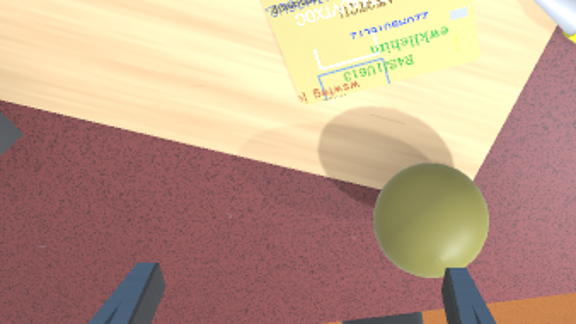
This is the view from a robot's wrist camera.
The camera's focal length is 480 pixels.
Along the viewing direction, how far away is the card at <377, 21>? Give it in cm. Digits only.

21.0

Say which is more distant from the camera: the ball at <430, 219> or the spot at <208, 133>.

spot at <208, 133>

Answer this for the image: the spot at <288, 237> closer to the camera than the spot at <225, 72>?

no

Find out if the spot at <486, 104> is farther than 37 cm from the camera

no

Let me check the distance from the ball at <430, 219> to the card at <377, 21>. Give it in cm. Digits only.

8.9

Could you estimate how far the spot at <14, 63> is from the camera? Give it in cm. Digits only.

24.4

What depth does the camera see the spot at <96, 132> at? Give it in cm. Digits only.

26.1

